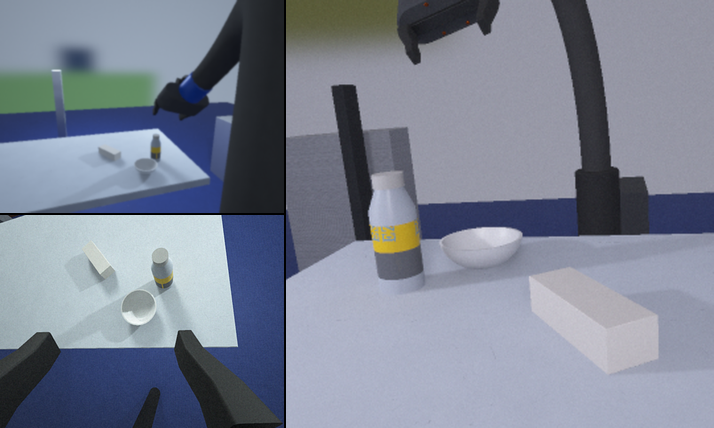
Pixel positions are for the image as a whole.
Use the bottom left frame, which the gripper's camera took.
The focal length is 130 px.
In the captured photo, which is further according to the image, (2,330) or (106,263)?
(2,330)

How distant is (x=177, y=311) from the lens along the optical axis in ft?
1.066

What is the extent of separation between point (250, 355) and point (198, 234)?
3.417 feet

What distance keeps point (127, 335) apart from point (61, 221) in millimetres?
482

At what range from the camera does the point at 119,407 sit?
3.792 feet

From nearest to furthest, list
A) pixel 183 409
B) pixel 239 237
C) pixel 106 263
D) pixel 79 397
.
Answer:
pixel 106 263, pixel 183 409, pixel 239 237, pixel 79 397

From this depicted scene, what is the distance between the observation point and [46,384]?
53.85 inches

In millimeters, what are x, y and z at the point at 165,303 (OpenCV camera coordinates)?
(60, -46, 335)

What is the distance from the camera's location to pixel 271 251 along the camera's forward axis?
1.038m

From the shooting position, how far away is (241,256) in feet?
3.560

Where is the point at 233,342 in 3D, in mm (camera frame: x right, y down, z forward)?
(201, 45, 287)

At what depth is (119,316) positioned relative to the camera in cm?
36.0

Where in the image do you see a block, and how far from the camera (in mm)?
(98, 260), 366 mm

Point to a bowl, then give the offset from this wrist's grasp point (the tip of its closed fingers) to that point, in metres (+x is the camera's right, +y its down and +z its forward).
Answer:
(138, 307), offset (0.009, -0.053, 0.254)

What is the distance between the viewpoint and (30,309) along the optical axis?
44.3 cm

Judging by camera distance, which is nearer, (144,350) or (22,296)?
(22,296)

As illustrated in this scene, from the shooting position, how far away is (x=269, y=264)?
1.028 metres

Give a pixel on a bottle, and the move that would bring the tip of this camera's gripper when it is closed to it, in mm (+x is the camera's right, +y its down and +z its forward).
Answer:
(162, 269), offset (58, -115, 157)

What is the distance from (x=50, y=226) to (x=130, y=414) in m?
1.341

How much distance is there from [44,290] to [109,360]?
92.7 centimetres
